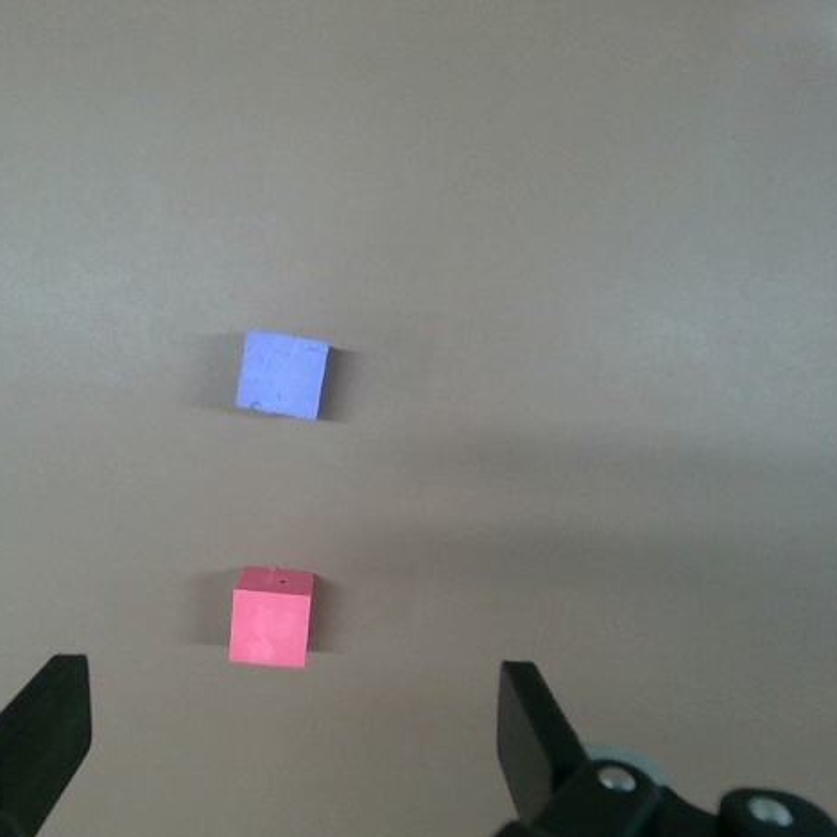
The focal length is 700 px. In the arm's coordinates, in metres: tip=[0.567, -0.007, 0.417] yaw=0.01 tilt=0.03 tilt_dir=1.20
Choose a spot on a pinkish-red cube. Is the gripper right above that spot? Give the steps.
Pinkish-red cube: at (271, 595)
Where the gripper would land: (322, 481)
Error right in the image: about -0.040 m
Error up in the image: about -0.082 m
Image right, in the arm's axes = (cos(yaw), sin(yaw)) = (cos(0.01), sin(0.01)) = (1.000, 0.010)
Image up, in the arm's axes = (-sin(yaw), cos(yaw)) = (-0.010, 1.000)
Move = error right * image right + error up * image up = -0.040 * (1.000, 0.010) + (-0.082) * (-0.010, 1.000) = (-0.039, -0.082) m
Target = tip + move = (0.567, -0.007) + (-0.039, -0.082) = (0.528, -0.089) m
Distance to move = sqrt((-0.039)^2 + (-0.082)^2) = 0.091 m
Lined up (within 0.02 m)? 0.091 >= 0.02, so no
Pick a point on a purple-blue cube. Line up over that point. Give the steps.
Purple-blue cube: at (284, 366)
Where the gripper would land: (322, 481)
Error right in the image: about -0.026 m
Error up in the image: about 0.093 m
Image right, in the arm's axes = (cos(yaw), sin(yaw)) = (cos(0.01), sin(0.01)) = (1.000, 0.010)
Image up, in the arm's axes = (-sin(yaw), cos(yaw)) = (-0.010, 1.000)
Move = error right * image right + error up * image up = -0.026 * (1.000, 0.010) + 0.093 * (-0.010, 1.000) = (-0.027, 0.093) m
Target = tip + move = (0.567, -0.007) + (-0.027, 0.093) = (0.540, 0.086) m
Distance to move = sqrt((-0.027)^2 + 0.093^2) = 0.097 m
Lined up already (within 0.02 m)? 0.097 >= 0.02, so no
